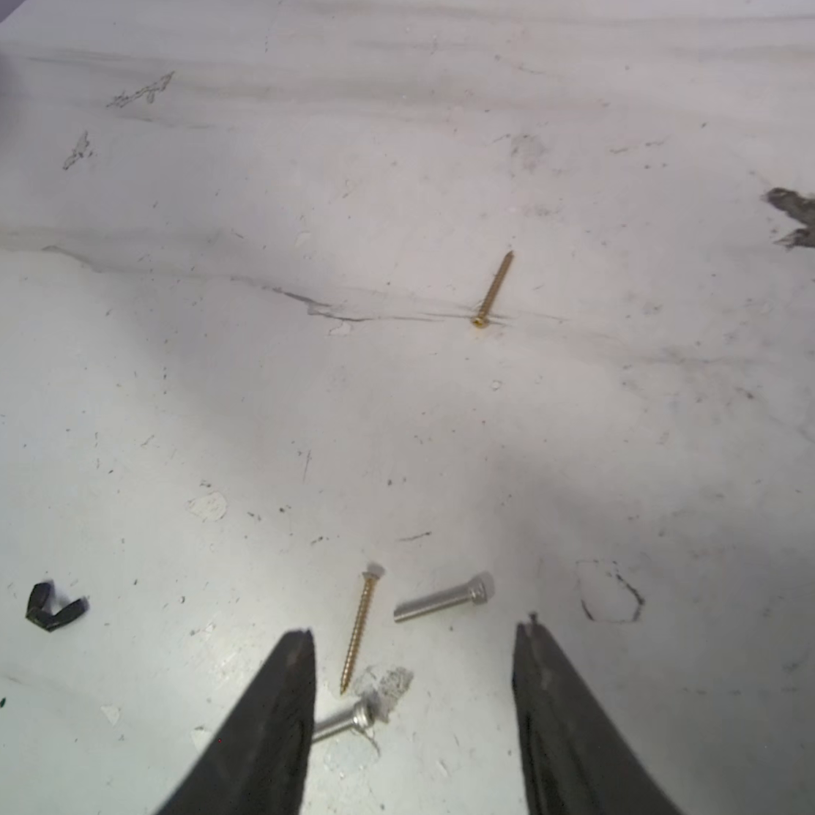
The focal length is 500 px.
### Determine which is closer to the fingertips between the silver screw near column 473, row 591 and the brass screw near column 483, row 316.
silver screw

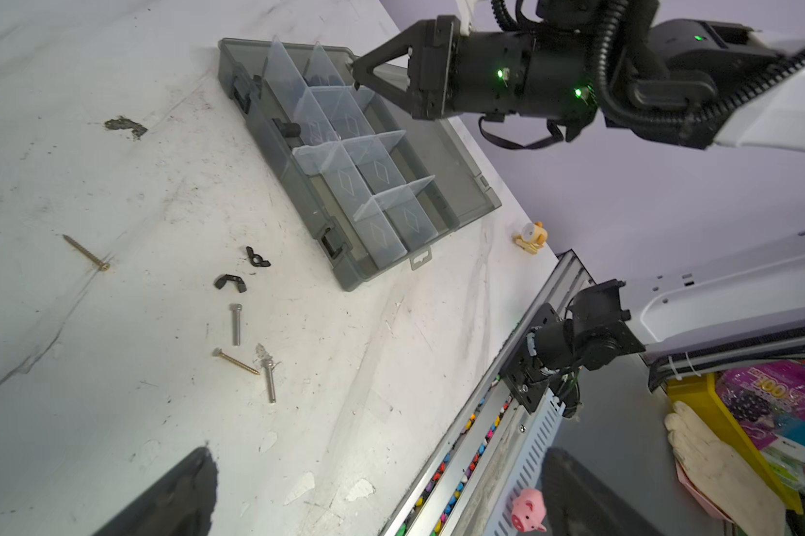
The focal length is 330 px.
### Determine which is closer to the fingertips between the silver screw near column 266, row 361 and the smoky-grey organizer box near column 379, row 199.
silver screw

